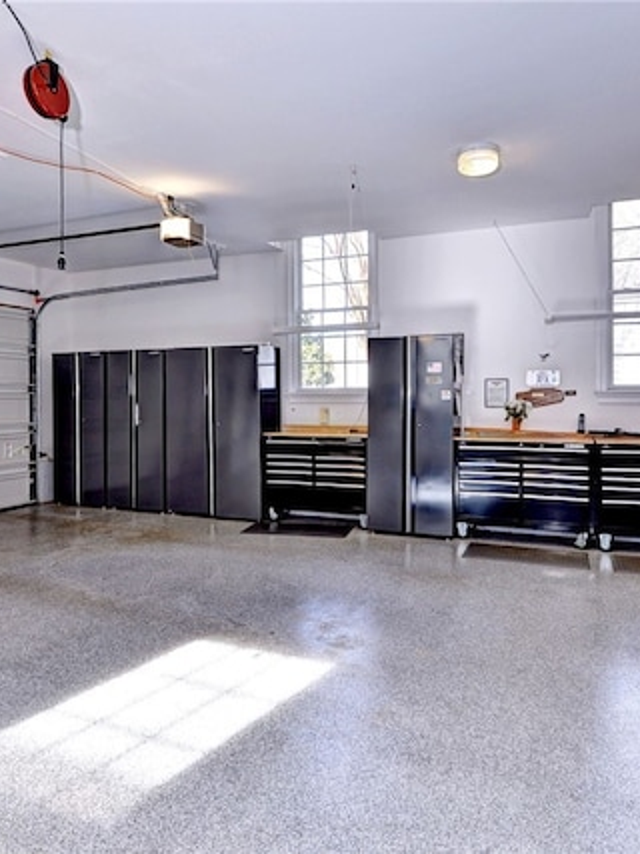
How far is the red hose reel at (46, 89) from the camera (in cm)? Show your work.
Opposite edges: (33, 63), (63, 122)
True span ~ 29.8 cm
Apparent span = sqrt((63 - 33)**2 + (122 - 63)**2) = 66 px
Focal length ~ 600 px
Distance = focal length * true span / apparent span = 600 * 29.8 / 66 = 270.9 cm
